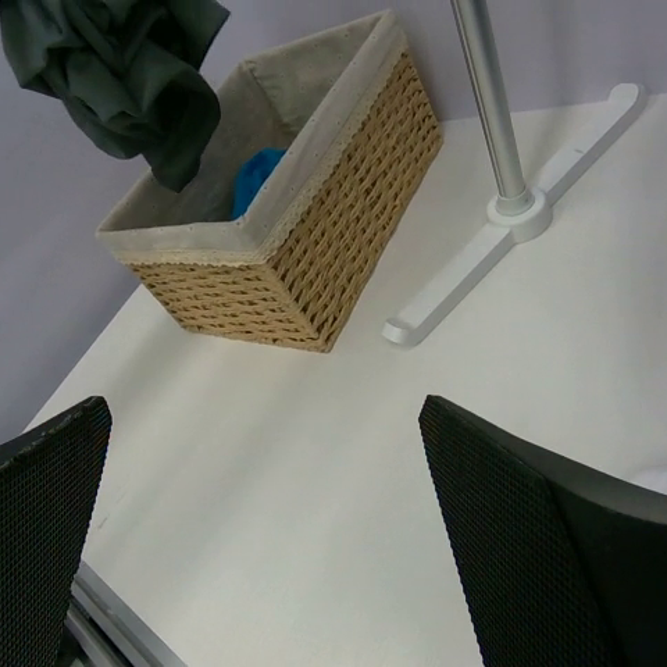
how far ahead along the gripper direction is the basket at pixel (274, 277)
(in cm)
28.8cm
